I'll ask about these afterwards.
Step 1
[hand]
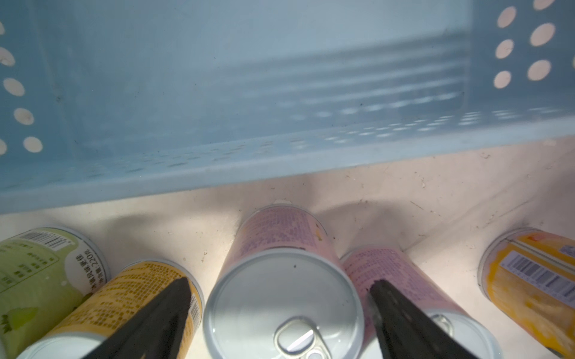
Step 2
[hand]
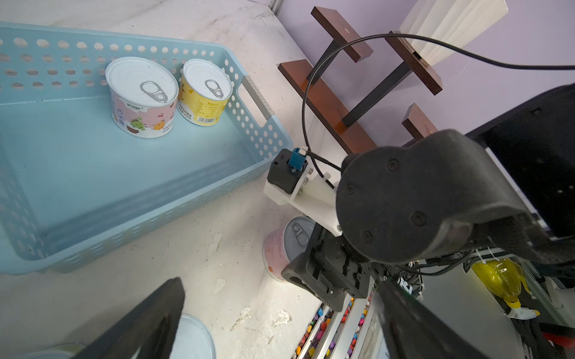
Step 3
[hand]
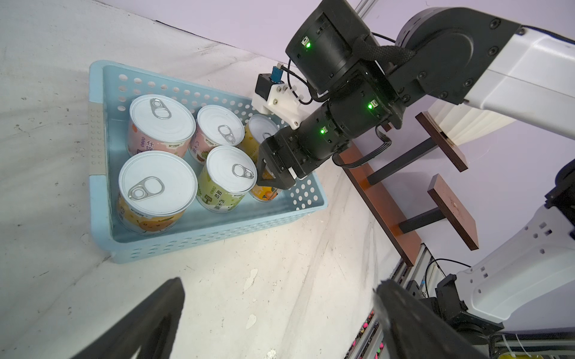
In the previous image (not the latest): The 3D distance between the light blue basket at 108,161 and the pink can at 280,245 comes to 0.23 metres.
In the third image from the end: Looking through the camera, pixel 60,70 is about 0.13 metres away.
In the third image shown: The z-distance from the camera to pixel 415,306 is 0.08 metres.
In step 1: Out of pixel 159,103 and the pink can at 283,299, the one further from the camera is pixel 159,103.
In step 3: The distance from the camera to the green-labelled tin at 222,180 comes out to 0.27 metres.
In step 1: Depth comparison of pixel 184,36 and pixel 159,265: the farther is pixel 159,265.
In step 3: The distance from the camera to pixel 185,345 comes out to 0.22 metres.
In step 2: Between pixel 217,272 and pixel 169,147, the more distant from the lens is pixel 169,147.
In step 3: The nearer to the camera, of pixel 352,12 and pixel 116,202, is pixel 352,12.
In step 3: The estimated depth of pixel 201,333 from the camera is 0.23 metres.
